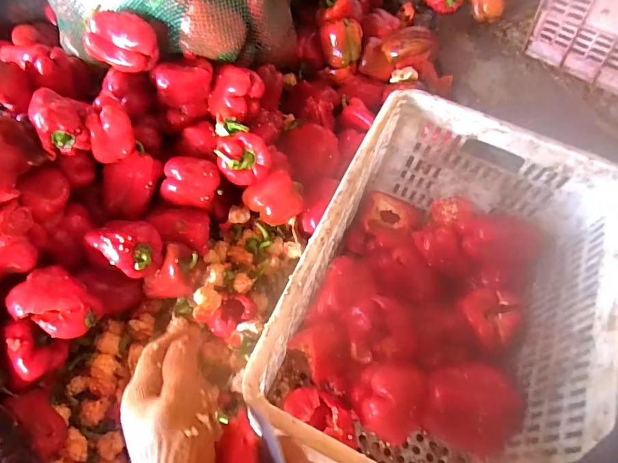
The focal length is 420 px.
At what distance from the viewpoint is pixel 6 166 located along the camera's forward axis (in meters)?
0.55

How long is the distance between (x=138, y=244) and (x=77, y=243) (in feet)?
0.43

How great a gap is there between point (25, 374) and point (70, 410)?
10.6cm

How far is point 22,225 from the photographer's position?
1.840ft

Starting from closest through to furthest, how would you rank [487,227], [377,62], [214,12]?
[214,12]
[487,227]
[377,62]

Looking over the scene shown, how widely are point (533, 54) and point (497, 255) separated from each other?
563mm

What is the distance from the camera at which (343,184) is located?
550 mm

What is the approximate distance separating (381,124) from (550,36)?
691mm

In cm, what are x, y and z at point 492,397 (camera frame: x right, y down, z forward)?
(24.1, 21.9, 58.2)

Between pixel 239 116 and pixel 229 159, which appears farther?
pixel 239 116

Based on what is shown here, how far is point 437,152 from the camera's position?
728 millimetres

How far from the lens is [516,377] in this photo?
2.071 feet

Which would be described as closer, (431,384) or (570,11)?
(431,384)

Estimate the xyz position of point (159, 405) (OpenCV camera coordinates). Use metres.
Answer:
(-0.111, 0.129, 0.306)

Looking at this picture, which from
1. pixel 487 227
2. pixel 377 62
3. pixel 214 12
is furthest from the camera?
pixel 377 62

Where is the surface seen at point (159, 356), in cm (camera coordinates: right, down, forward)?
(-12.6, 10.5, 34.9)

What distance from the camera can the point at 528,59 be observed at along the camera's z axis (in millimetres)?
1111

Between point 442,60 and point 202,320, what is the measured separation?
2.809 ft

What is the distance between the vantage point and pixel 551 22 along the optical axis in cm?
101.4

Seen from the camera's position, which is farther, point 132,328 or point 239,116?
point 239,116

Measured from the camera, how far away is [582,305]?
0.58 m

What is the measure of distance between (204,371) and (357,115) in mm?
578

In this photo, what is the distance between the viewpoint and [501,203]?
29.63 inches
